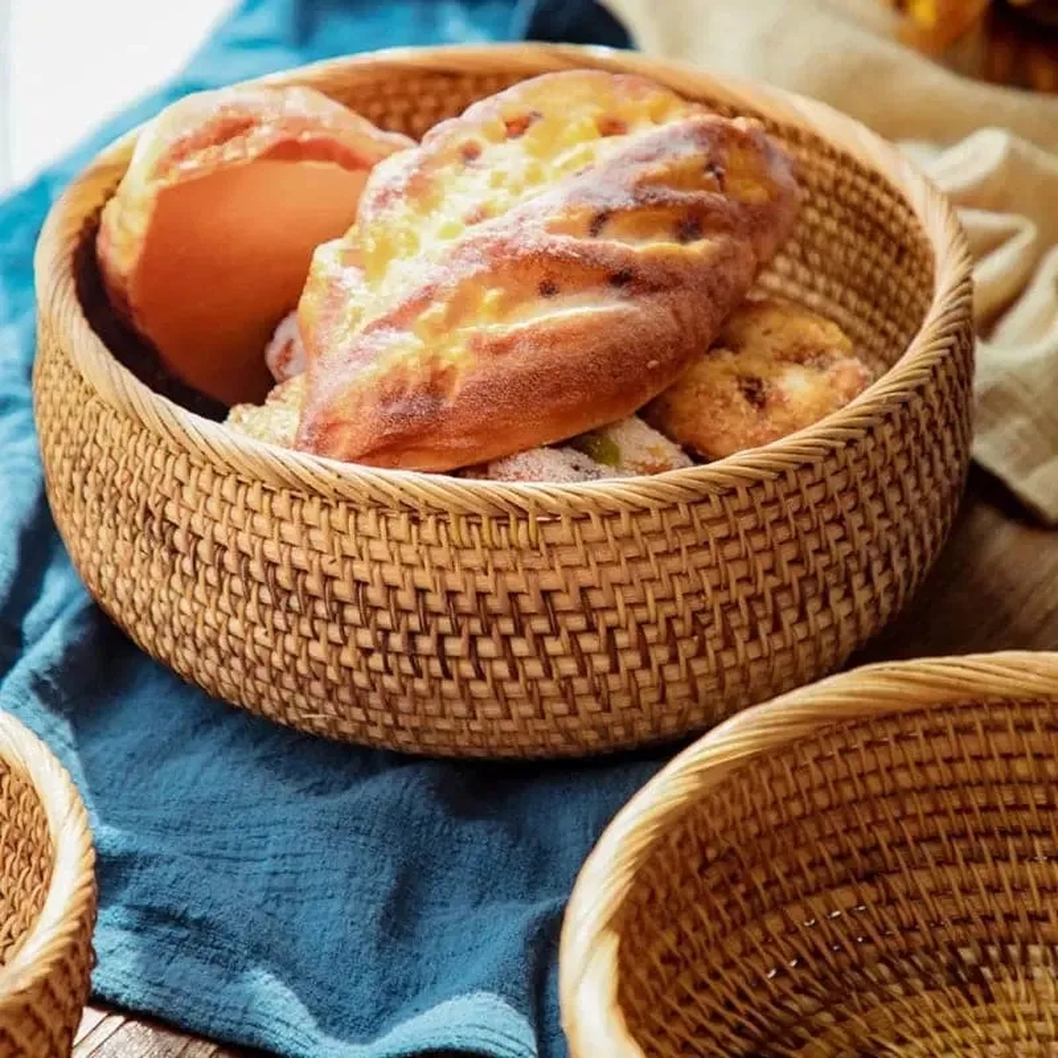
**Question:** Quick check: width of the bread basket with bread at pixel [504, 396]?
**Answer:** About 24.8 centimetres.

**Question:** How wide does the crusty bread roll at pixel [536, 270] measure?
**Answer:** I'd say 9.2 centimetres.

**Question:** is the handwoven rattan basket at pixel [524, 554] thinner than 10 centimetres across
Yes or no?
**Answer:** no

